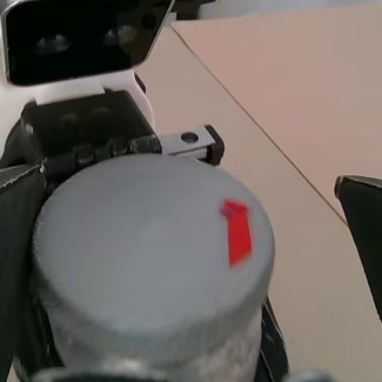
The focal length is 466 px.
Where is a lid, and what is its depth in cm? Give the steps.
Location: (150, 241)
Opposite edges: (33, 257), (272, 257)
Size in the image = 272 - 33 = 239 px
True size ≈ 4.2 cm
Depth = focal length × true size / size in the image = 466 × 4.2 / 239 = 8.2 cm
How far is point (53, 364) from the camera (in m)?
0.087
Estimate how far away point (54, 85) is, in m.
0.137
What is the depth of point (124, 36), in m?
0.121
